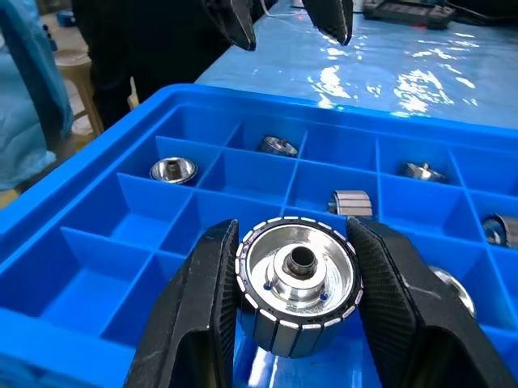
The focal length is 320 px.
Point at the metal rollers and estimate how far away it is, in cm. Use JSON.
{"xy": [297, 284], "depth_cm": 7.7}
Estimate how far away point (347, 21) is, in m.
0.138
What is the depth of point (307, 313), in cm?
7.6
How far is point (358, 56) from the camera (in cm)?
51.1
